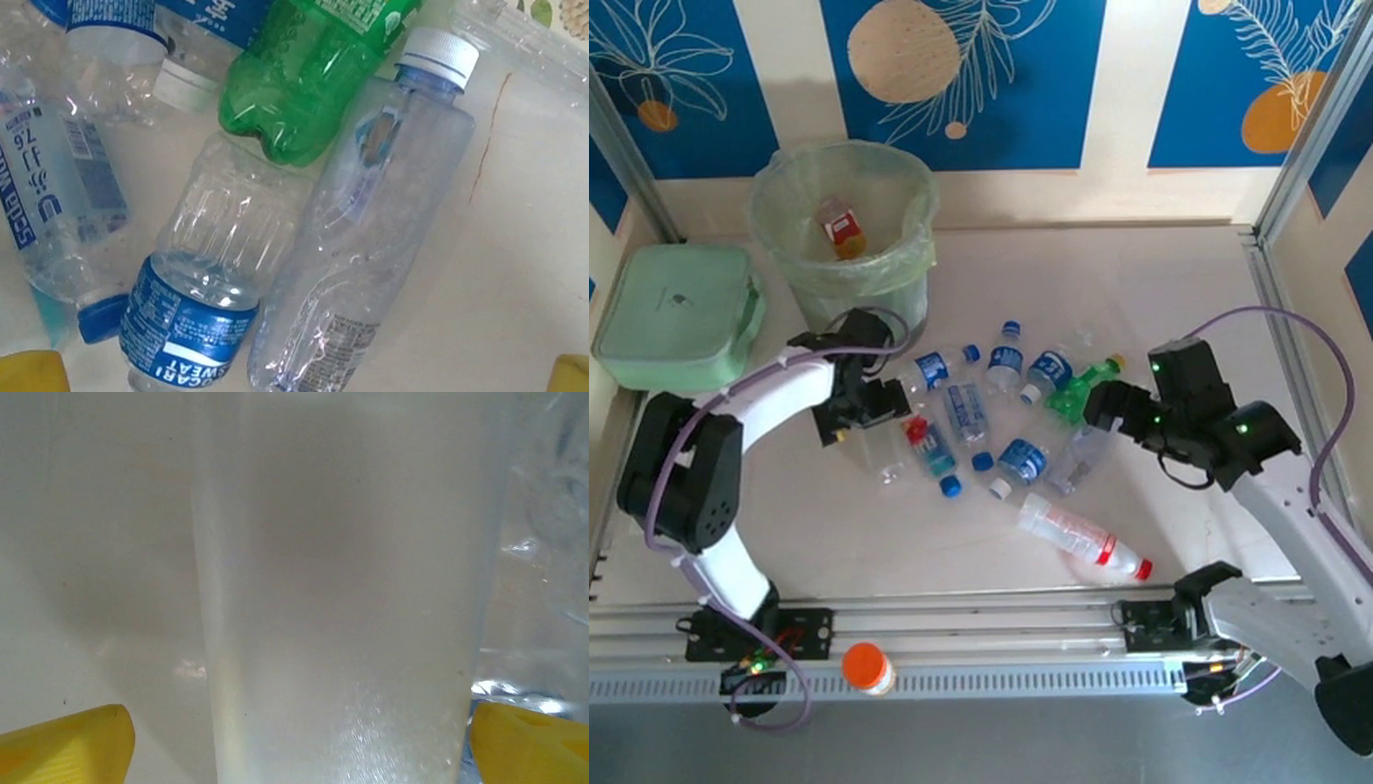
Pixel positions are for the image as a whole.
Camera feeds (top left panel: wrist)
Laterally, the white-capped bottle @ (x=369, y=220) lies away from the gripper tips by 27 mm to the right.
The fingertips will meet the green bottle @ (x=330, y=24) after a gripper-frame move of 10 mm to the right, 38 mm up and 159 mm forward.
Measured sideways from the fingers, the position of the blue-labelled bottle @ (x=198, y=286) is 50 mm to the left.
